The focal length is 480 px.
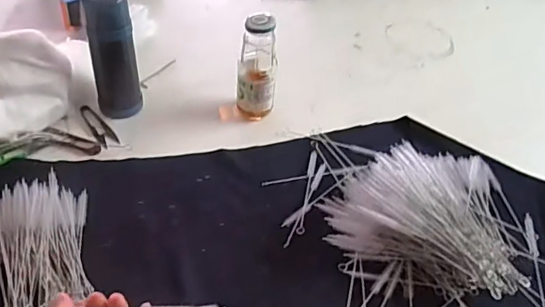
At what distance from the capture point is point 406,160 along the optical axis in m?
0.619

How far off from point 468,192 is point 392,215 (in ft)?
0.579

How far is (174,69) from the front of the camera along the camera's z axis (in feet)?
2.804

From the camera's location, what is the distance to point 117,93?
2.408 feet

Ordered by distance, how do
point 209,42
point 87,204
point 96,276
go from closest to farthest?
point 96,276 → point 87,204 → point 209,42

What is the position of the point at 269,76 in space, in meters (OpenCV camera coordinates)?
(-0.006, -0.116, 0.732)

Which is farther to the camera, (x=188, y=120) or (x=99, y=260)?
(x=188, y=120)

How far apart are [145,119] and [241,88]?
0.163 meters

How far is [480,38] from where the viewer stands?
1.013 metres

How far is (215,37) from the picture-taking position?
92.9cm

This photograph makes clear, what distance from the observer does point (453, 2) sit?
3.739ft

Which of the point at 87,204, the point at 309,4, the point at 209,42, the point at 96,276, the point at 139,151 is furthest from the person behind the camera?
the point at 309,4

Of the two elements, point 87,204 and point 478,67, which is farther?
point 478,67

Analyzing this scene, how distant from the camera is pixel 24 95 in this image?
65.4 cm

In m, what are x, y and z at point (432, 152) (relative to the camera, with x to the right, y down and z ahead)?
(0.240, -0.001, 0.743)

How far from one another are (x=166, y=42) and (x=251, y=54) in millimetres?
259

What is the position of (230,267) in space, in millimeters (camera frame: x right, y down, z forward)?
(-51, 136, 579)

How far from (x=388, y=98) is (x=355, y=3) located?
30.8 cm

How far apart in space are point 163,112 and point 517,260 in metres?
0.541

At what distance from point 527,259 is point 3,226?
0.623 m

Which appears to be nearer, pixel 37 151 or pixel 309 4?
pixel 37 151

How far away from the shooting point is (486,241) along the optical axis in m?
0.604

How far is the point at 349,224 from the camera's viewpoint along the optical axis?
602 millimetres
